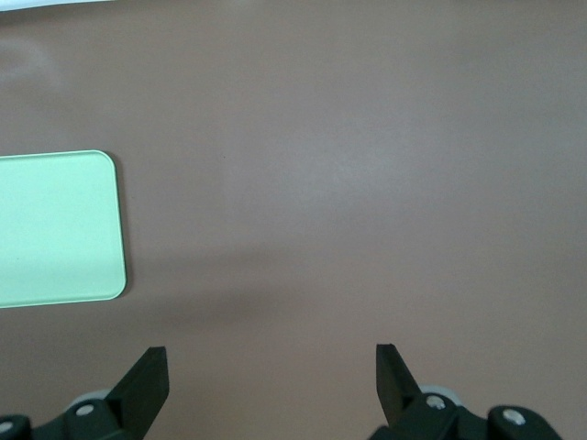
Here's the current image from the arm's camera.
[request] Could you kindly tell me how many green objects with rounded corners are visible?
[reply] Just one
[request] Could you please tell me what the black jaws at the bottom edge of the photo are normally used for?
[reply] They are normally used for gripping and holding objects.
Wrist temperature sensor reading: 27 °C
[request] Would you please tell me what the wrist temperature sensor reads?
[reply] 27 °C
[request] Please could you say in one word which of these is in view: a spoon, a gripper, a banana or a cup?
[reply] Gripper
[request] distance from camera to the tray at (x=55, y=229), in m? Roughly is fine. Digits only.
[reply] 0.62
